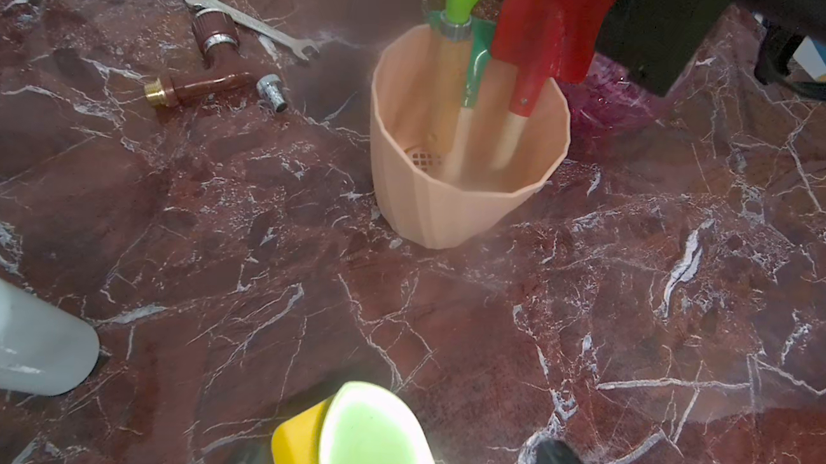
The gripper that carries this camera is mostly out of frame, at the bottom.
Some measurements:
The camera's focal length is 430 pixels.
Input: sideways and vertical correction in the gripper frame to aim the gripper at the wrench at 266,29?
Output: Left: 13.4 centimeters, up: 5.1 centimeters
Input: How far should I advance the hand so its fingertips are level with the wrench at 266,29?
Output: 40.6 centimeters
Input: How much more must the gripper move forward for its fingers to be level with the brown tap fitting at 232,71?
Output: 33.9 centimeters
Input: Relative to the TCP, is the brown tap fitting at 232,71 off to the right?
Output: No
